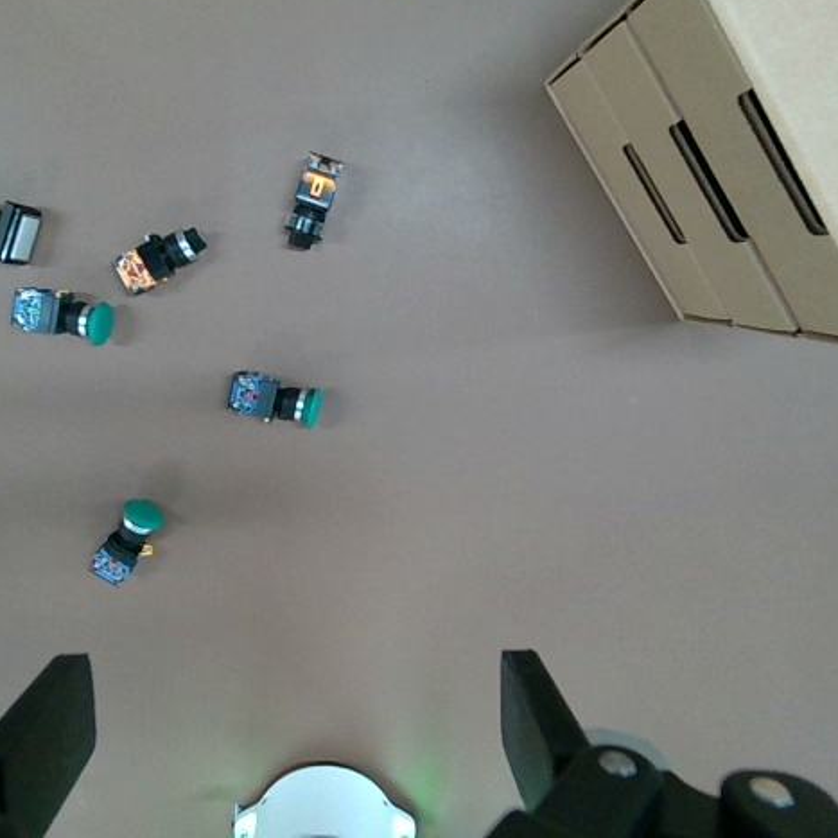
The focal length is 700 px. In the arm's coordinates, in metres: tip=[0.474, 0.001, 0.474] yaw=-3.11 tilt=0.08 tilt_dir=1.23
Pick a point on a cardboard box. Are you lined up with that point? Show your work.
Cardboard box: at (736, 110)
Spot straight below the gripper: (341, 375)
Error right in the picture ≈ 0.224 m
Error up in the picture ≈ 0.176 m
Picture right, in the arm's axes = (cos(yaw), sin(yaw)) = (cos(-3.11), sin(-3.11)) = (-1.000, -0.032)
Picture up, in the arm's axes = (-sin(yaw), cos(yaw)) = (0.032, -1.000)
Move = error right × picture right + error up × picture up = 0.224 × (-1.000, -0.032) + 0.176 × (0.032, -1.000) = (-0.218, -0.183) m
New position = tip + move = (0.474, 0.001) + (-0.218, -0.183) = (0.256, -0.182) m
Length of the move = √((-0.218)² + (-0.183)²) = 0.285 m
Lined up (within 0.02 m)? 0.285 ≥ 0.02, so no
